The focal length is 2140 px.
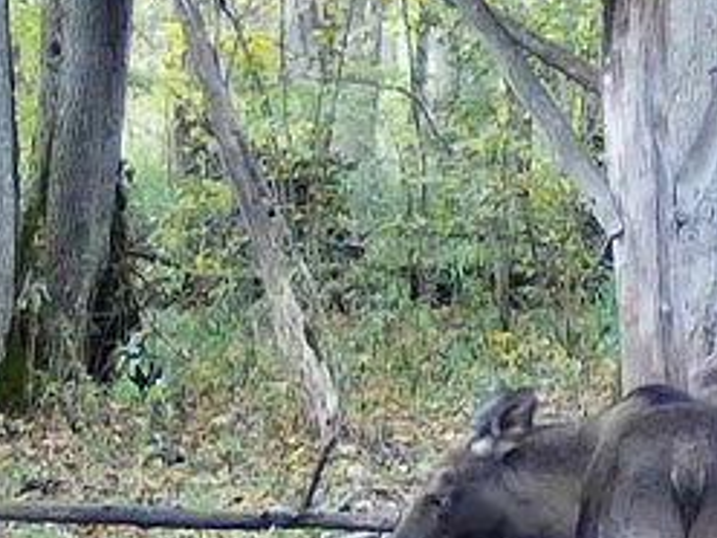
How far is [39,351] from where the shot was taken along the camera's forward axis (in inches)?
641

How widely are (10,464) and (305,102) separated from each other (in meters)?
5.19

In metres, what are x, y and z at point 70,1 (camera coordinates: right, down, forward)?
(-2.13, -1.99, 16.47)

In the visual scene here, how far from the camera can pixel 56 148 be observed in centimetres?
1677

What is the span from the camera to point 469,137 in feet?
60.9

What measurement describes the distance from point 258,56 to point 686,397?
1270 centimetres

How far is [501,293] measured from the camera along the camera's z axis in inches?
723

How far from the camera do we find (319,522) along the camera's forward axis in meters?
10.2

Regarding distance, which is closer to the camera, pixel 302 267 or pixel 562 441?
pixel 562 441

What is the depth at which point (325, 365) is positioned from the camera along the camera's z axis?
48.1 ft

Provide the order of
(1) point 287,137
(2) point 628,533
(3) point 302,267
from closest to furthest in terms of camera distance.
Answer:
1. (2) point 628,533
2. (3) point 302,267
3. (1) point 287,137

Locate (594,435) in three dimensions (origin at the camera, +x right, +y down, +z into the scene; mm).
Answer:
(795, 562, 7190)

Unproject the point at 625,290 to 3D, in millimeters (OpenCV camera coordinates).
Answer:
(953, 75, 7598)

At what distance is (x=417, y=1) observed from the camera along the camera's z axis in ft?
64.9

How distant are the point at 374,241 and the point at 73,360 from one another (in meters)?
3.47

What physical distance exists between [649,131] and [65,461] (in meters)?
7.82

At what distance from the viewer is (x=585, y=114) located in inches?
727

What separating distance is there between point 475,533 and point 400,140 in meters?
12.8

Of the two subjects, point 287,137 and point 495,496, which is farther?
point 287,137

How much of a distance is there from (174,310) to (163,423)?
6.73 ft

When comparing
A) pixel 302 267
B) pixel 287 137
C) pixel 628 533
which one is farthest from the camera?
pixel 287 137

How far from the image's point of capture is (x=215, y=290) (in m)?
17.9
